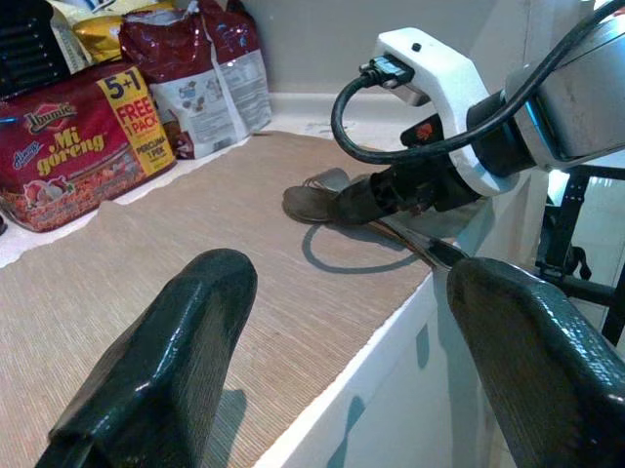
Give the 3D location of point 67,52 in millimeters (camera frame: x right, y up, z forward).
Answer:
(-328, 241, 518)

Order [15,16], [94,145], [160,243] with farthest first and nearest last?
[15,16]
[94,145]
[160,243]

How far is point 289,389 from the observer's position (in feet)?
0.645

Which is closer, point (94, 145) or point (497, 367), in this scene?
point (497, 367)

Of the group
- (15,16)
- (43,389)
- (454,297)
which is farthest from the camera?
(15,16)

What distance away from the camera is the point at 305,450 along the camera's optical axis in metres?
0.178

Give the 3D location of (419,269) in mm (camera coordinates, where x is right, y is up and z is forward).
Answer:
(66, -23, 253)

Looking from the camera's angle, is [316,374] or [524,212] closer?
[316,374]

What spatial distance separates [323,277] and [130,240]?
0.194m

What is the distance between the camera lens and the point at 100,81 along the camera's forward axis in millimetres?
412

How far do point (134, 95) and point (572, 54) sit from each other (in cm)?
41.6

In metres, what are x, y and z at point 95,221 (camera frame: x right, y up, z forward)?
(-0.222, 0.013, 0.396)

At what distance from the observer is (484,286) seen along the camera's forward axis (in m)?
0.087

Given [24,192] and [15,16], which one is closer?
[24,192]

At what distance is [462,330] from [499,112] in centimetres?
13.3

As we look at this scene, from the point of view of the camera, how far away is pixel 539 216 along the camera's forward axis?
19.59 inches

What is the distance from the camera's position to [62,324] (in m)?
0.269

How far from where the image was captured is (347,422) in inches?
8.07

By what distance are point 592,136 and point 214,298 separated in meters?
0.192

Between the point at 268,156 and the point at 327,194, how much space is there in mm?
154

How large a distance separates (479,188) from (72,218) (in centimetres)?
39.6

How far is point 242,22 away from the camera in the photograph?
50.2 cm

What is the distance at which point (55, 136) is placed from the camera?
38.7cm
